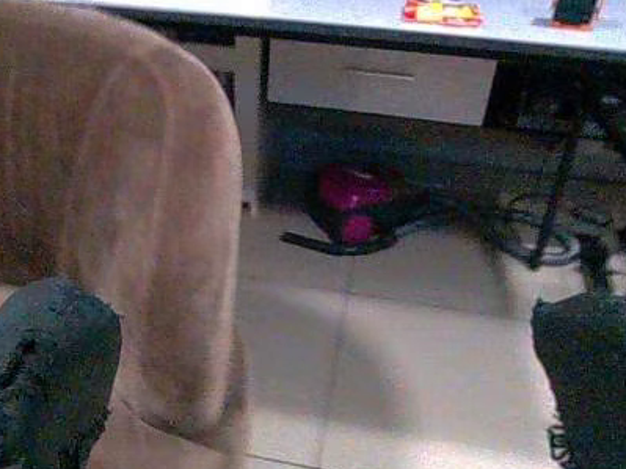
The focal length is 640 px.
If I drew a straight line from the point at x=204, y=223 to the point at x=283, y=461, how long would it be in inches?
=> The distance is about 24.2 inches.
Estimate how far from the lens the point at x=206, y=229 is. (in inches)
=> It's roughly 23.9 inches from the lens.
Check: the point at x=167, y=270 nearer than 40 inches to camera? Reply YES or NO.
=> YES
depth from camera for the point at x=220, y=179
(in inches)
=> The camera is 25.2 inches from the point at x=220, y=179.
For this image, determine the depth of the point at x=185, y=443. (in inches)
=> 25.6 inches.
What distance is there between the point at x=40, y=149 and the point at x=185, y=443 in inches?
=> It's about 16.2 inches.
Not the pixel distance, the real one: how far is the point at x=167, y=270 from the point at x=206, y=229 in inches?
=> Roughly 2.1 inches.
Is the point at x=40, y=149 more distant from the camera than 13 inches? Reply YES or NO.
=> YES
